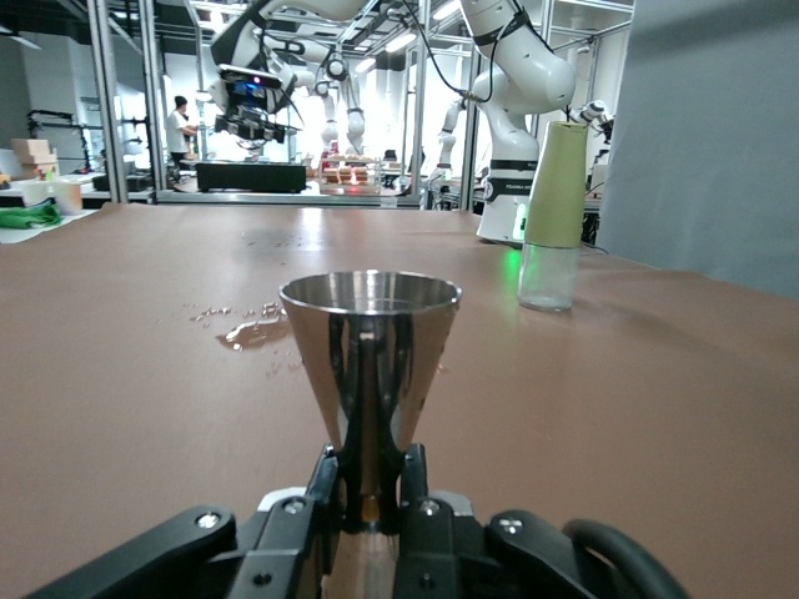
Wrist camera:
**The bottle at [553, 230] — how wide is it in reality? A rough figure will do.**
7 cm.

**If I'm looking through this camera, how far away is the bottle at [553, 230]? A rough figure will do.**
60 cm.

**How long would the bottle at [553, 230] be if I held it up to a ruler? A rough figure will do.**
23 cm.

